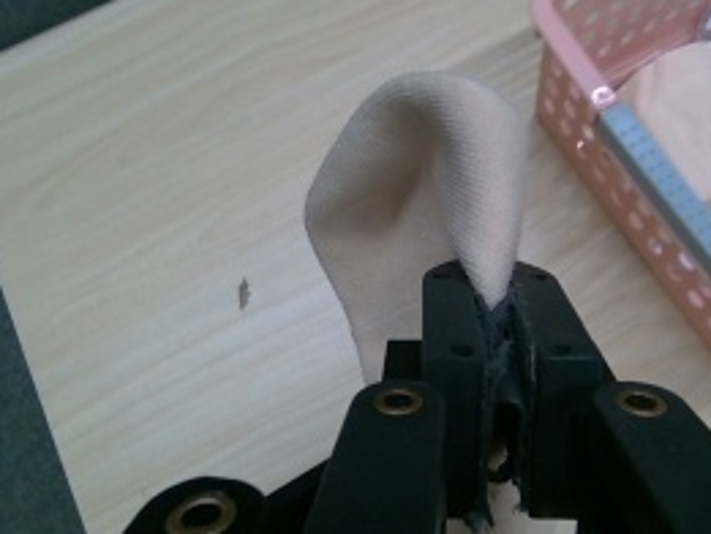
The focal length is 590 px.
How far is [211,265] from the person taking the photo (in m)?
0.32

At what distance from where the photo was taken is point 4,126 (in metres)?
0.38

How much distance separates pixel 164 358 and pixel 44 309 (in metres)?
0.07

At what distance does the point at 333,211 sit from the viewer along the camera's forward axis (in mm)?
152

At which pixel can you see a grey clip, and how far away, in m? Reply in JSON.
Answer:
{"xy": [676, 183], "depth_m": 0.207}

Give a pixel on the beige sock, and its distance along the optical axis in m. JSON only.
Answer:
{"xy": [420, 178], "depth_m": 0.134}

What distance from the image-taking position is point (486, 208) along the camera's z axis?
0.10 m

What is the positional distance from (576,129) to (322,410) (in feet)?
0.60

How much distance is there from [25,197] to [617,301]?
32.5cm

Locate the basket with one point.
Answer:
[676,243]

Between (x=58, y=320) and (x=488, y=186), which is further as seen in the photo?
(x=58, y=320)

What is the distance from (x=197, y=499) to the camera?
0.06m

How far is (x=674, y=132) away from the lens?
0.855ft

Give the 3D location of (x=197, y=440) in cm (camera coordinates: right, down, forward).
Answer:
(-7.4, 8.3, 29.1)

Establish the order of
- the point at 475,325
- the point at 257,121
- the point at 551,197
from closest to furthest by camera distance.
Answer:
the point at 475,325 → the point at 551,197 → the point at 257,121

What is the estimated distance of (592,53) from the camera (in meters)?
0.30

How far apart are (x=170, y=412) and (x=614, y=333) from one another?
219mm

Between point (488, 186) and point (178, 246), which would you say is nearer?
point (488, 186)

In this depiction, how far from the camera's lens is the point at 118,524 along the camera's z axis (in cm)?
28.5

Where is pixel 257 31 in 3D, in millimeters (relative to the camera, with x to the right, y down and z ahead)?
(-58, -142, 371)
